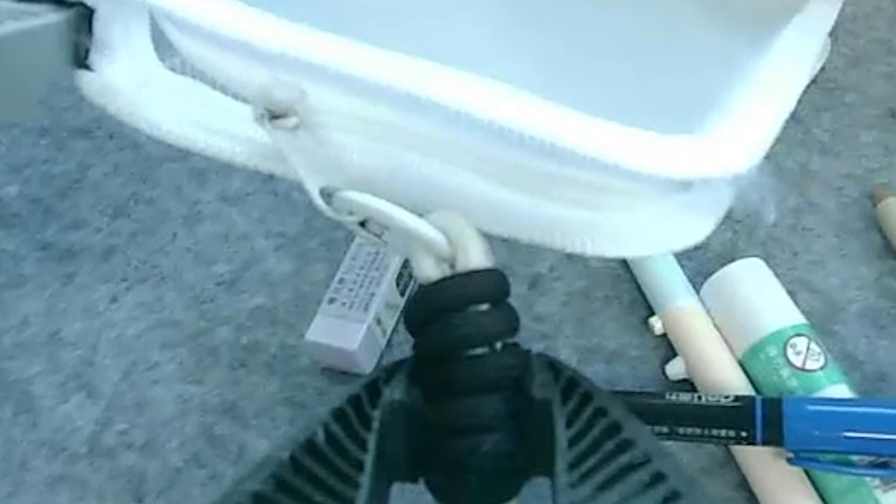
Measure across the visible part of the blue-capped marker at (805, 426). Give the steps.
Actual size ≈ 1.4 cm
Edge pixels: (804, 464), (807, 397)
Size in the image = √((807 - 804)² + (464 - 397)²) = 67 px
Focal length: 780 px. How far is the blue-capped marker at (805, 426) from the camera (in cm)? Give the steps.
Depth = focal length · actual size / size in the image = 780 · 1.4 / 67 = 16.3 cm
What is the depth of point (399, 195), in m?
0.141
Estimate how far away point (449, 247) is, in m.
0.130
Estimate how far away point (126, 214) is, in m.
0.247
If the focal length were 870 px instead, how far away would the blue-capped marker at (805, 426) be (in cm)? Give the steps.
Depth = focal length · actual size / size in the image = 870 · 1.4 / 67 = 18.2 cm
